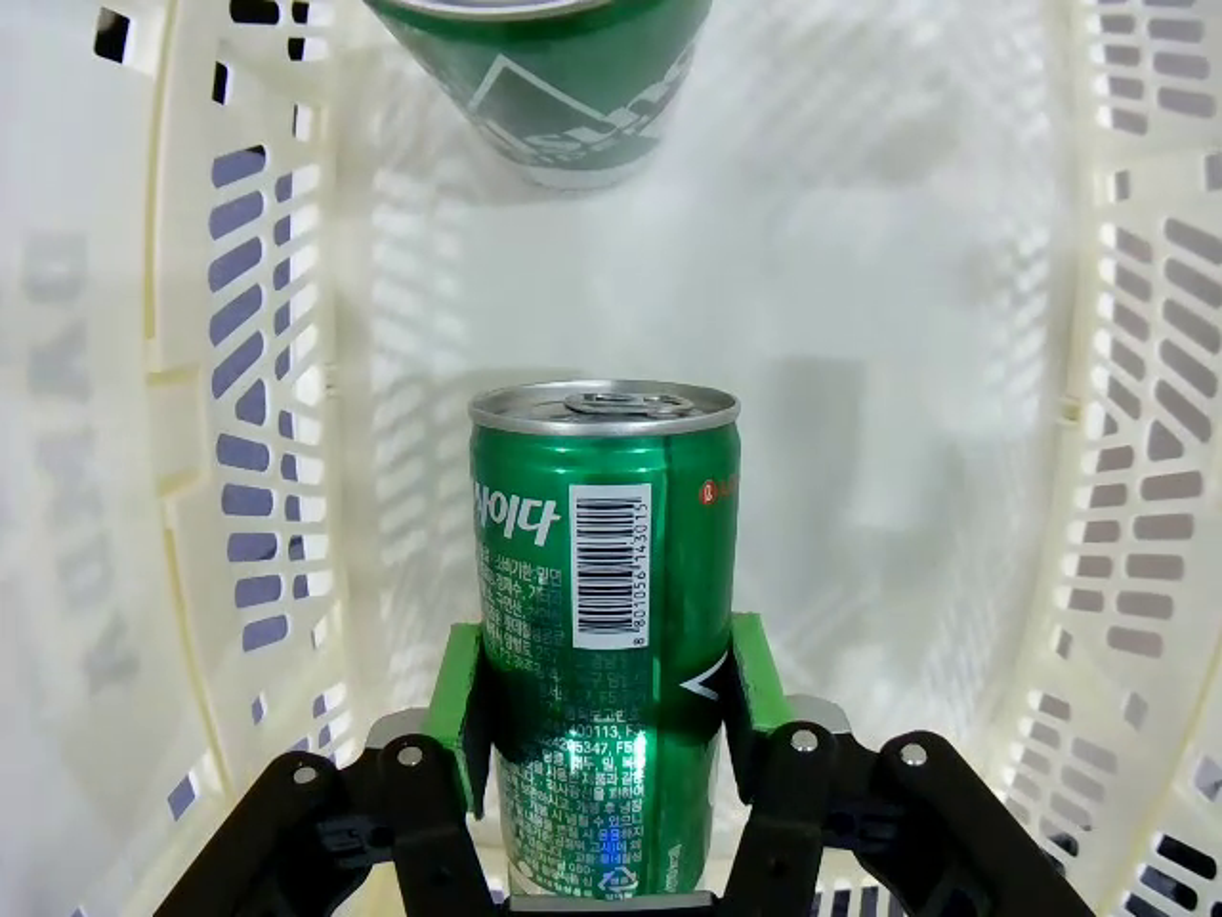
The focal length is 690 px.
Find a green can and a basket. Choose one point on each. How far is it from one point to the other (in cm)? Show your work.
Green can: at (604, 478), depth: about 11.1 cm
Basket: at (923, 224), depth: about 18.4 cm
Offset across the image: about 12.1 cm
Depth offset = 18.4 - 11.1 = 7.3 cm
Total distance = sqrt(offset across the image^2 + depth offset^2) = sqrt(12.1^2 + 7.3^2) = 14.1 cm
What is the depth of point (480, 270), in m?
0.189
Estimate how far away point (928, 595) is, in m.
0.211
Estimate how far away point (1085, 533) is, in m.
0.185
